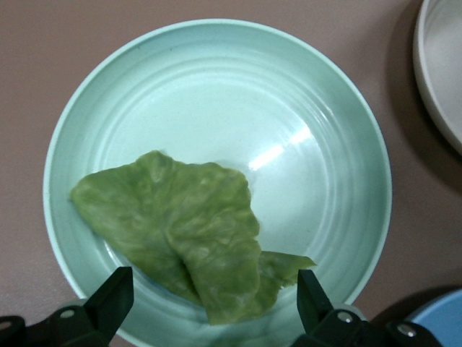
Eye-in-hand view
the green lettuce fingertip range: 4 cm
